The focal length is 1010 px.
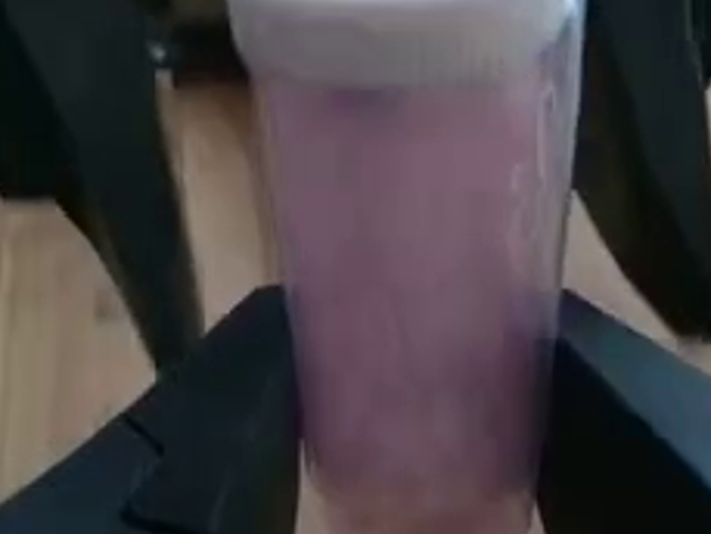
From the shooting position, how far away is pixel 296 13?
0.236ft

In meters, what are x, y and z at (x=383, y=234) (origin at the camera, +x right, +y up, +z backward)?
(0.002, 0.003, -0.080)

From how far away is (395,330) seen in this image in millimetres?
85

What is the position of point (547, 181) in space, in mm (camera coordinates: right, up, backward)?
(16, 7, -83)

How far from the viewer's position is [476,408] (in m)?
0.09

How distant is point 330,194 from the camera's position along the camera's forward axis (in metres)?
0.08

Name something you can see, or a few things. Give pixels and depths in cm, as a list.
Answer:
- bottle [408, 234]: 8.0 cm

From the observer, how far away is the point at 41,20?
135 millimetres

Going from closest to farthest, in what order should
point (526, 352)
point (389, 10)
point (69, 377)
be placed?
point (389, 10) < point (526, 352) < point (69, 377)

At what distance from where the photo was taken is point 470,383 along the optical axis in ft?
0.29

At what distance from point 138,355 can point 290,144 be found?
0.35 meters

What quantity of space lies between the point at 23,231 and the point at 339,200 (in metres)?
0.42

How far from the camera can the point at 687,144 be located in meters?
0.12

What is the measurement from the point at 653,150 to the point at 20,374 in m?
0.35

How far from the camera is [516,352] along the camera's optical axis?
0.09 metres

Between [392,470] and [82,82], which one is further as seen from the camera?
[82,82]

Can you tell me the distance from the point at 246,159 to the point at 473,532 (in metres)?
0.42

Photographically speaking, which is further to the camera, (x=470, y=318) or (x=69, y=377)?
(x=69, y=377)
